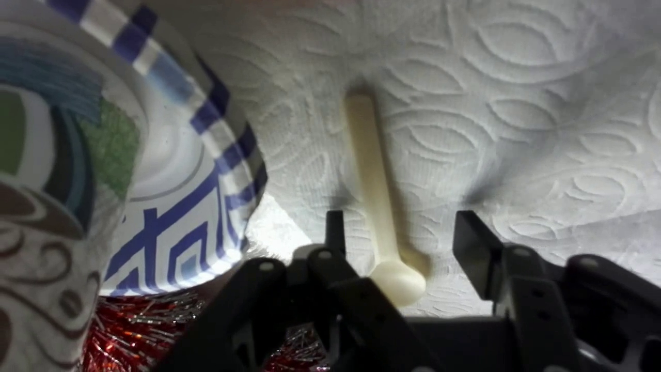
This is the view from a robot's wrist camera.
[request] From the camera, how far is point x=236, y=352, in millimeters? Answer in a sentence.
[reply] Point x=236, y=352 has a depth from the camera of 87 millimeters.
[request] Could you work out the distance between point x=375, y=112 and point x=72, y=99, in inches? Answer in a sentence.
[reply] The distance separating point x=375, y=112 and point x=72, y=99 is roughly 3.4 inches.
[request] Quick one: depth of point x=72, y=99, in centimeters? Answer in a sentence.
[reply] From the lens, point x=72, y=99 is about 9.8 centimeters away.
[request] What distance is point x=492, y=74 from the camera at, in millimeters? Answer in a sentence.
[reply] Along the camera's viewing axis, point x=492, y=74 is 113 millimeters out.
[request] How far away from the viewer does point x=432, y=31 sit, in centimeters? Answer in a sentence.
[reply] The camera is separated from point x=432, y=31 by 10.4 centimeters.
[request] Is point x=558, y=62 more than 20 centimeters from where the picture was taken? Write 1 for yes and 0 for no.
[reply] 0
